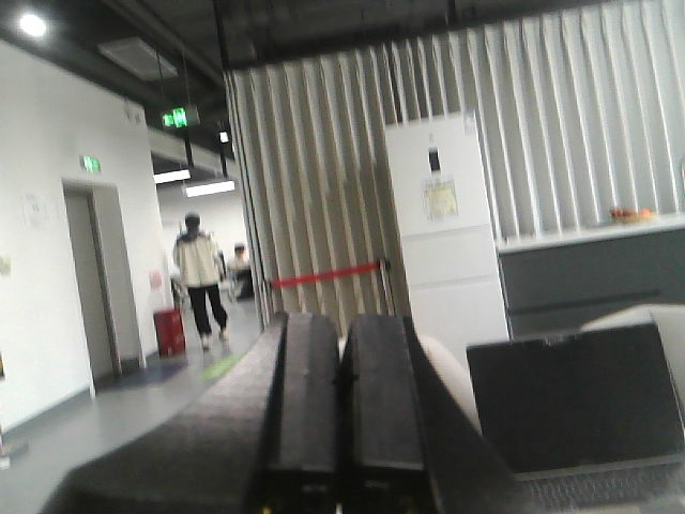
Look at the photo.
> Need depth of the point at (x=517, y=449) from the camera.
830 mm.
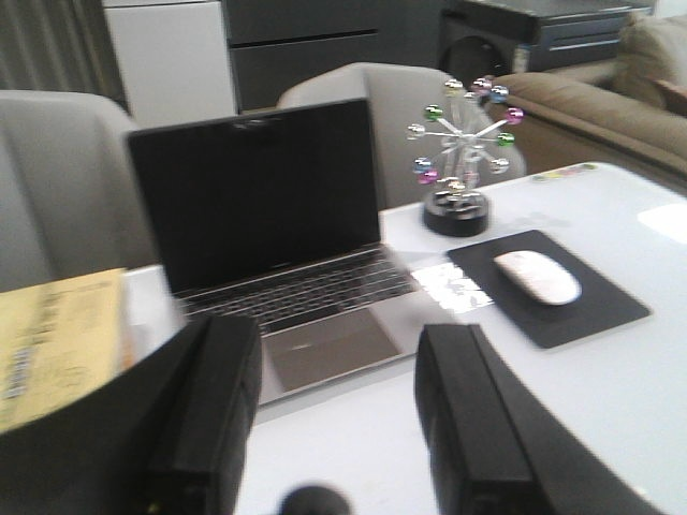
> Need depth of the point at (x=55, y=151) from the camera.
897 mm.
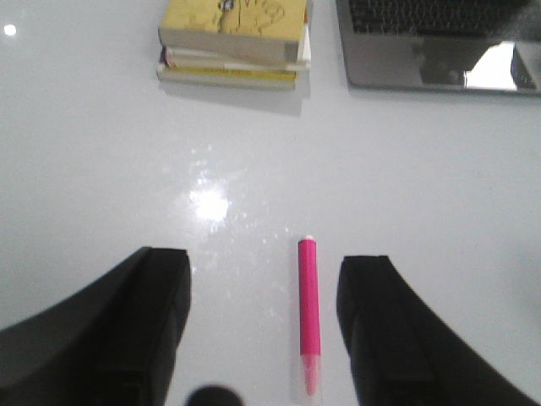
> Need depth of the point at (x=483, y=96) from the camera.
482 mm.
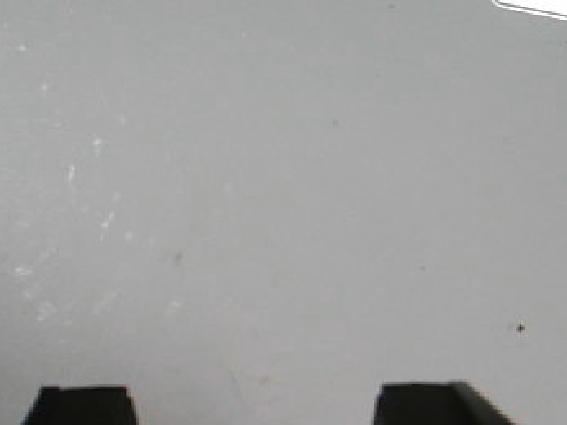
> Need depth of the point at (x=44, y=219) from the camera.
332 mm.
